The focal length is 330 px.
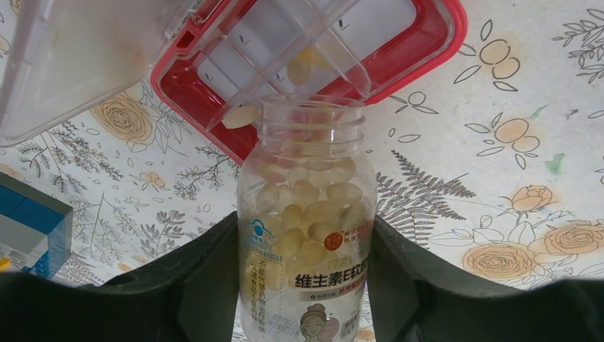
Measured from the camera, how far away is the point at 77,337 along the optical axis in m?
0.04

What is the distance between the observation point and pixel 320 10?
117 mm

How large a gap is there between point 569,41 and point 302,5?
0.09m

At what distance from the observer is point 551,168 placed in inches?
5.59

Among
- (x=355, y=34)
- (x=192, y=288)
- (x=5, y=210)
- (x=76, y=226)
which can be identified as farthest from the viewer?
(x=76, y=226)

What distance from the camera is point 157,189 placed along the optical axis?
23.4 cm

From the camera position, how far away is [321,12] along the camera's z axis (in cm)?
11.7

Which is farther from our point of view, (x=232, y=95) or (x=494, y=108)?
(x=232, y=95)

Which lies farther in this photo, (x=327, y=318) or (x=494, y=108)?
(x=494, y=108)

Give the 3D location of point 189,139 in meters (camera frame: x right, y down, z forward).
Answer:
(-0.063, -0.018, 0.188)

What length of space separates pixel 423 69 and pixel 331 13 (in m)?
0.04

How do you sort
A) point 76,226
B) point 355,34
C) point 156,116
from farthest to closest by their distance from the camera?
point 76,226
point 156,116
point 355,34

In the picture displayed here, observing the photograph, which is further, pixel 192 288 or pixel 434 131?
pixel 434 131

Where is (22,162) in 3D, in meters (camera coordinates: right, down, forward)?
(-0.213, -0.006, 0.255)

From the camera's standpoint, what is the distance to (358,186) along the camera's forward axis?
102 millimetres

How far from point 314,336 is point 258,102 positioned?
0.324 feet

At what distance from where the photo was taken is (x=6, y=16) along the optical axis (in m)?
0.16

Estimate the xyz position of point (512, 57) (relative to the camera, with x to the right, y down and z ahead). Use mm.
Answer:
(75, -40, 116)

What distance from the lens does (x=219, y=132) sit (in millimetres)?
158

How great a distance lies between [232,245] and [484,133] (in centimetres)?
11.3

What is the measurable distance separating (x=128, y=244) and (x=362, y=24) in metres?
0.29

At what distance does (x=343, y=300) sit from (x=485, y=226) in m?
0.11

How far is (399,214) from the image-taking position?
0.616ft
